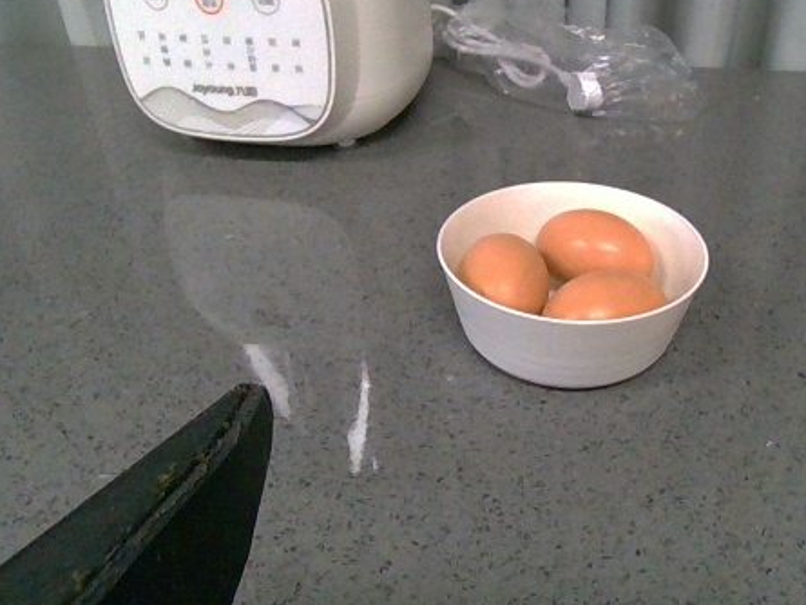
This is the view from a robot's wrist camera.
Which way to the white bowl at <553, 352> from the tool tip, left or right?
a) right
b) left
a
if the hand moves 100 mm straight ahead, does it still fall short of the smooth brown egg at <500, 268>
a) Yes
b) No
a
So if I just push forward from here, do I pass within 49 mm of the smooth brown egg at <500, 268>?
a) Yes
b) No
b
Range to the white bowl?
a) 286 mm
b) 167 mm
a
